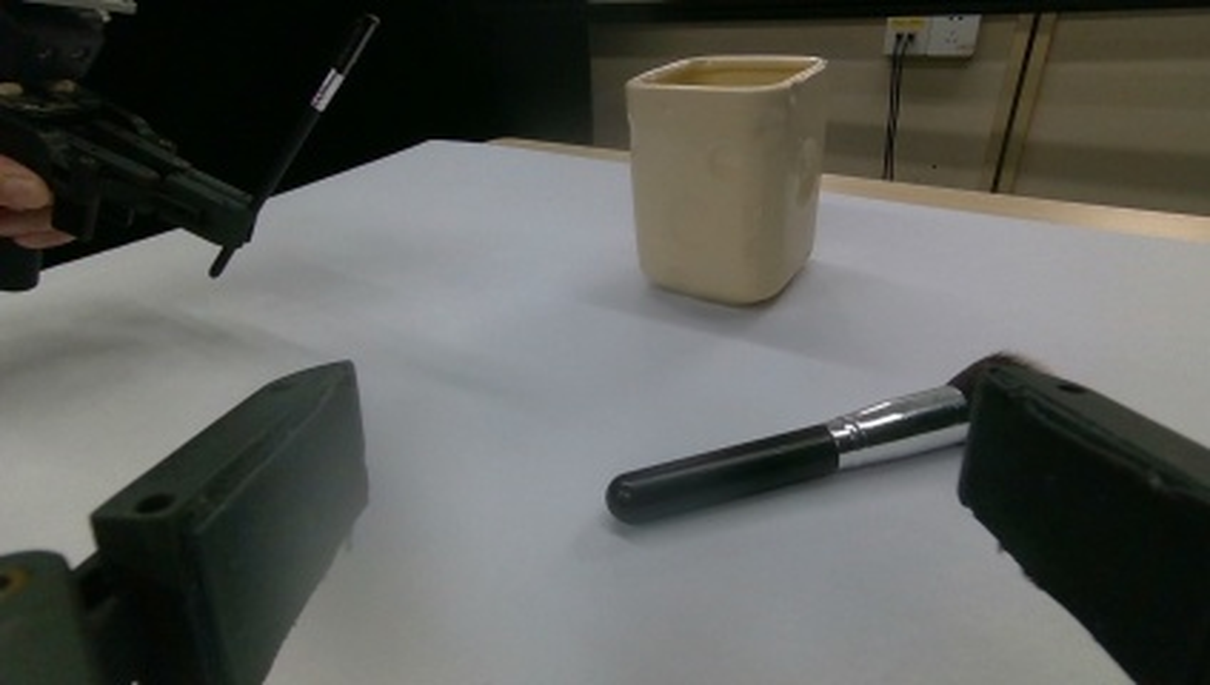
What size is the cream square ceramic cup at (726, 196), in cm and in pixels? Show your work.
Physical size ≈ 13.3 cm
Edges: (726, 58), (726, 301)
Size in pixels = 301 − 58 = 243 px
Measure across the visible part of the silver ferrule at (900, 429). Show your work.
Physical size ≈ 2.0 cm
Edges: (893, 399), (907, 455)
Size in pixels = √((907 − 893)² + (455 − 399)²) = 58 px
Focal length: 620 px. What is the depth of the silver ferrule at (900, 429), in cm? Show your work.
Distance from the camera = focal length × physical size / size in pixels = 620 × 2.0 / 58 = 21.4 cm
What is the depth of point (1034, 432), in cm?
7.6
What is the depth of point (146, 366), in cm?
32.8
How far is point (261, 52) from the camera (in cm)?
103.6
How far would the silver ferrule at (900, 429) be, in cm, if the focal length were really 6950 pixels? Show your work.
Distance from the camera = focal length × physical size / size in pixels = 6950 × 2.0 / 58 = 239.7 cm
